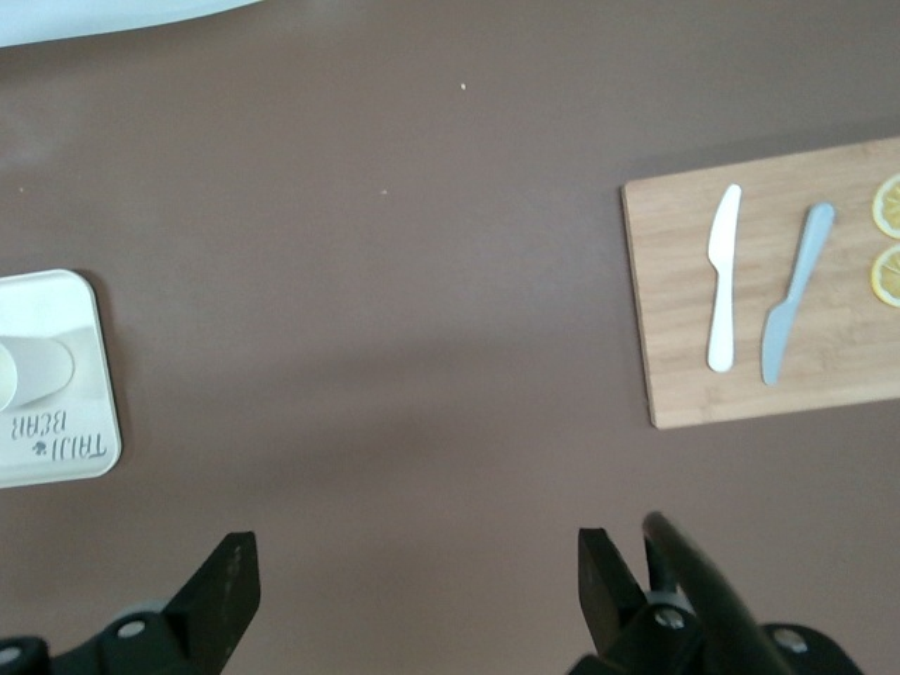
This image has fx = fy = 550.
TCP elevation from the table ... 15 in
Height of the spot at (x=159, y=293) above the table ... 0 in
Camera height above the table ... 21 in
